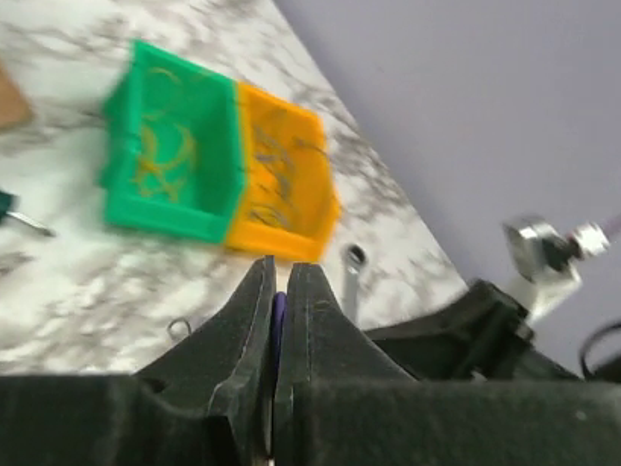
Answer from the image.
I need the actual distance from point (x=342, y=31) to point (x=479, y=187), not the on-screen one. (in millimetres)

322 mm

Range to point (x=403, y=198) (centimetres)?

89.4 cm

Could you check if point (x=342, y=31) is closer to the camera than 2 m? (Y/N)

Y

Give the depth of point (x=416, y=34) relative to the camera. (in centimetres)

84.9 cm

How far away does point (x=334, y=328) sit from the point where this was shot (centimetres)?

9.9 cm

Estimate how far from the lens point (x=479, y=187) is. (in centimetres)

86.2 cm

